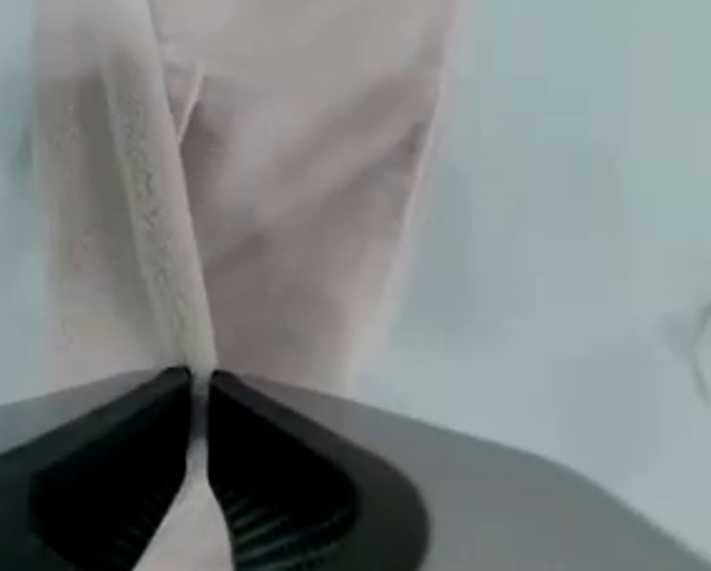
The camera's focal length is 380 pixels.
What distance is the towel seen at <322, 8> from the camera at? 16 centimeters
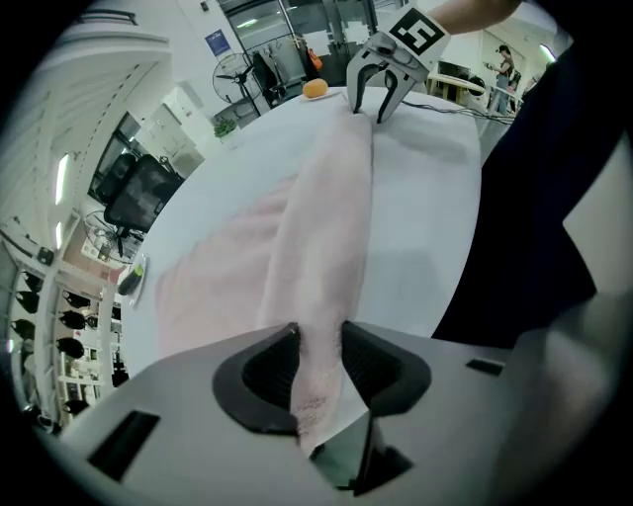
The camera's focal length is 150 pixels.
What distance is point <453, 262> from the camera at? 10 centimeters
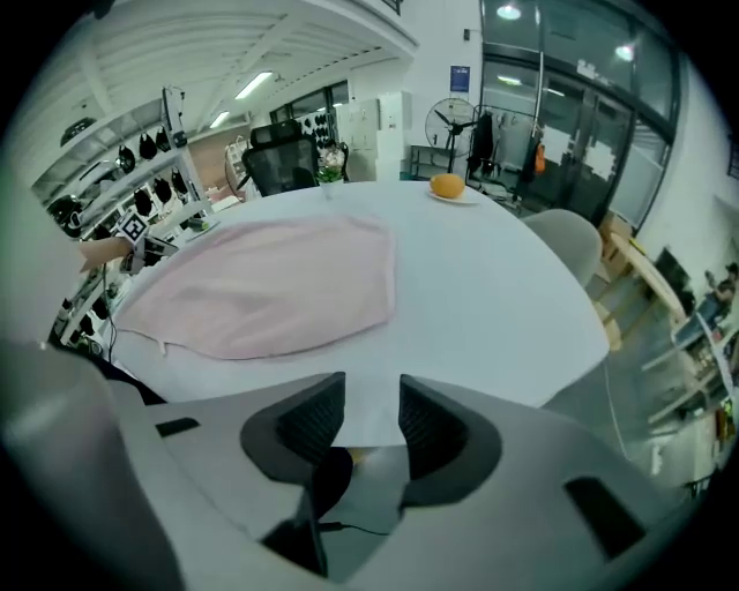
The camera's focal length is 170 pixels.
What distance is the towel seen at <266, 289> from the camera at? 22 centimeters
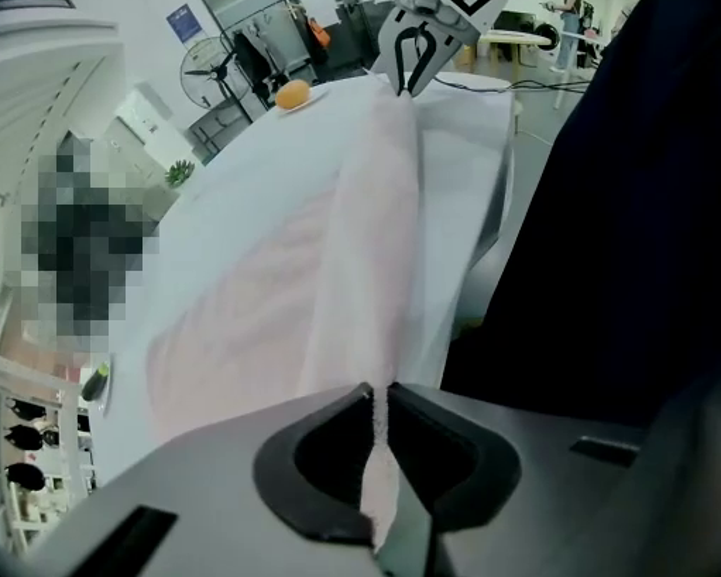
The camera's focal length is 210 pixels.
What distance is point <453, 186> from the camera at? 17 centimeters
